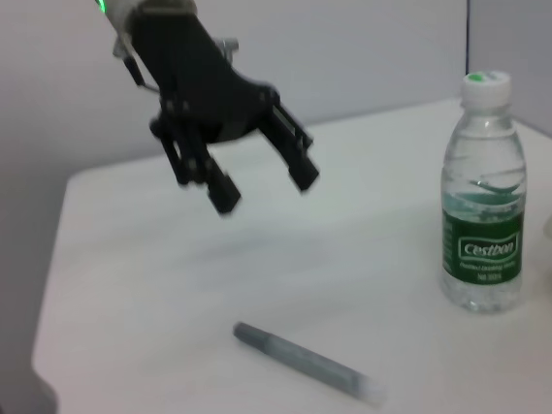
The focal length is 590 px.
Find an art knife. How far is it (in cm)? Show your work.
Position in the image: (305, 364)
Edges: (303, 374), (314, 352)
Span in pixels = √((314 − 303)² + (374 − 352)²) = 25 px
Actual span ≈ 1.7 cm
Distance = focal length × actual span ÷ span in pixels = 590 × 1.7 ÷ 25 = 40.1 cm
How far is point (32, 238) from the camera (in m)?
0.83
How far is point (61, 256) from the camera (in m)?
0.60
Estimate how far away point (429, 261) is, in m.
0.53
